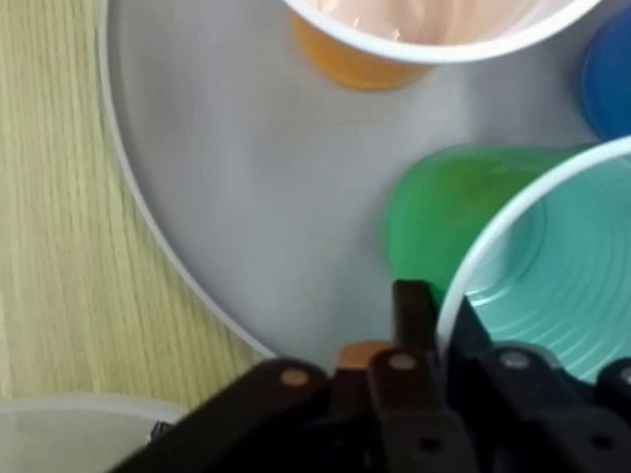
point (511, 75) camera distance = 27.8 cm
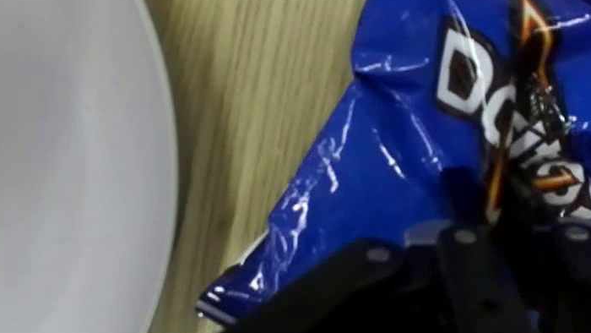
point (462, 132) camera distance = 15.1 cm
